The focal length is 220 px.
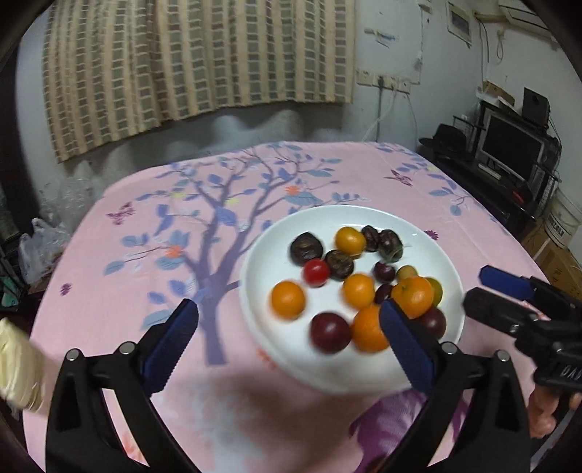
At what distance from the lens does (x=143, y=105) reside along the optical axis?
0.549 m

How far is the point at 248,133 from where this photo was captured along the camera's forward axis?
2.976 ft

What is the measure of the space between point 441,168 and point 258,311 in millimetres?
1240

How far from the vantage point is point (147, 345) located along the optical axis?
0.066m

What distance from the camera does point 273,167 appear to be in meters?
0.458

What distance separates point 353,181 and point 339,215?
0.524 feet

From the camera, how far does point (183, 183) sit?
43.0 centimetres

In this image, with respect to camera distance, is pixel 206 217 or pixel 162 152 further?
pixel 162 152

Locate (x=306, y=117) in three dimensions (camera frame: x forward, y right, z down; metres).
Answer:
(0.918, 0.084, -0.561)

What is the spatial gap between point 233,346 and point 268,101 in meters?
0.884

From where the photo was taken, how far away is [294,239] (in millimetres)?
290

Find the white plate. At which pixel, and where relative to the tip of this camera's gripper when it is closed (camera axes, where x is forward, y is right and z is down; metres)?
[255,291], offset (0.094, -0.034, 0.019)

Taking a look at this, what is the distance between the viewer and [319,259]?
0.787ft

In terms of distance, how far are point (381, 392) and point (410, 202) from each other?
35.3 centimetres

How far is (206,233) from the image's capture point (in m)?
0.321

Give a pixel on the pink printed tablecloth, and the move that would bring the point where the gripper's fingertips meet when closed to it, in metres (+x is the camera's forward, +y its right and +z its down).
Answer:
(146, 226), offset (0.204, -0.248, -0.058)

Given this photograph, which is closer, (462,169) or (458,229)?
(458,229)

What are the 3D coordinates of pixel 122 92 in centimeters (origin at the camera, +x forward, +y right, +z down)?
(52.0, -61.9, -54.7)

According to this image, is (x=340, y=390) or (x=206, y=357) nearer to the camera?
(x=340, y=390)
